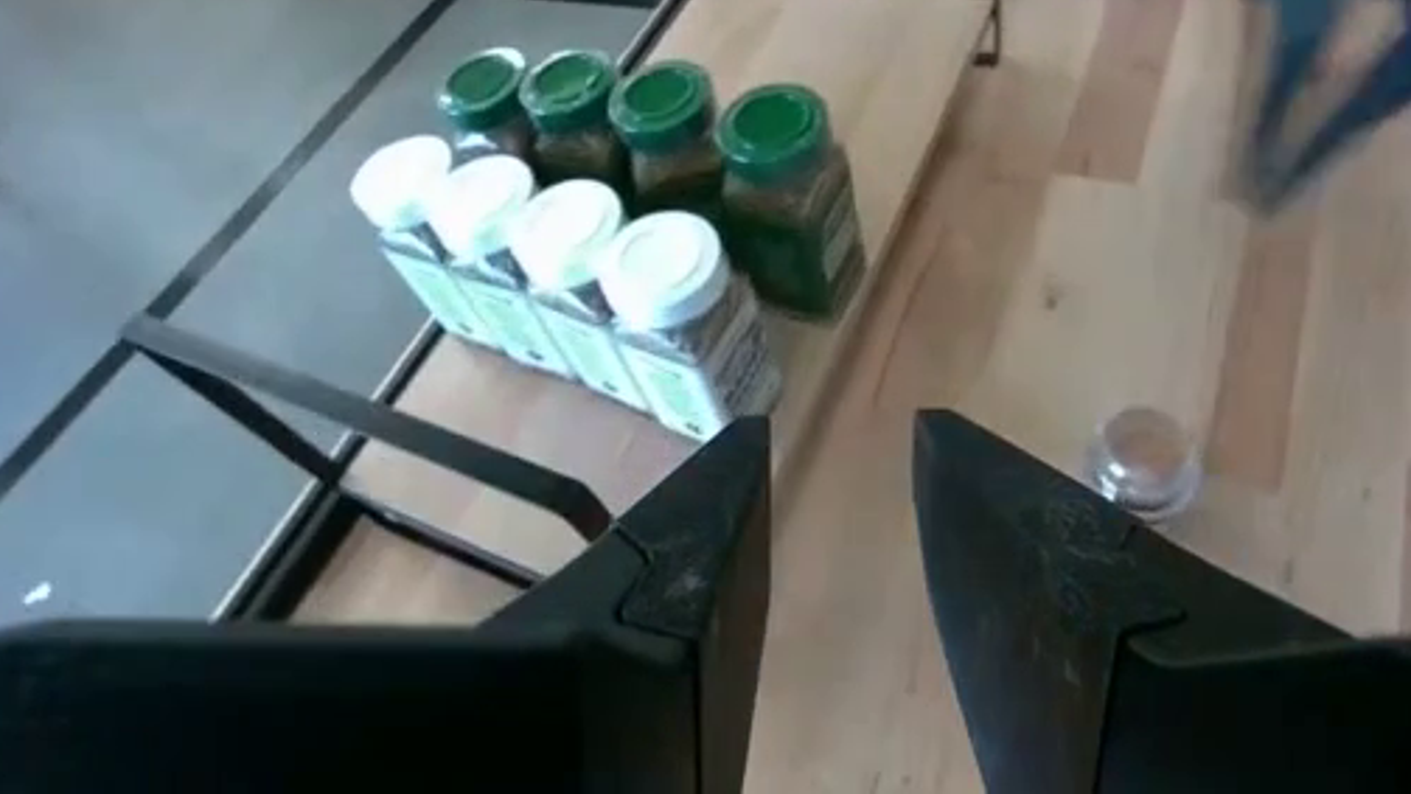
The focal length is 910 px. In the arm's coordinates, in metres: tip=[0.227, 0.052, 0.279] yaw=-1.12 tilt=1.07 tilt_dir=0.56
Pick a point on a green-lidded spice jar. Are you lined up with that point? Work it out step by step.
Green-lidded spice jar: pixel (789, 189)
Where the gripper would land if lowered straight down: below the picture
Gap right in the picture ≈ -0.025 m
Gap up in the picture ≈ 0.208 m
Picture right, in the arm's axes = (cos(yaw), sin(yaw)) = (cos(-1.12), sin(-1.12)) = (0.436, -0.900)
Picture up, in the arm's axes = (-sin(yaw), cos(yaw)) = (0.900, 0.436)
Move = gap right × picture right + gap up × picture up = -0.025 × (0.436, -0.900) + 0.208 × (0.900, 0.436) = (0.176, 0.113) m
New position = tip + move = (0.227, 0.052) + (0.176, 0.113) = (0.403, 0.165) m
Length of the move = √(0.176² + 0.113²) = 0.209 m
Lined up (within 0.02 m)? 0.209 ≥ 0.02, so no
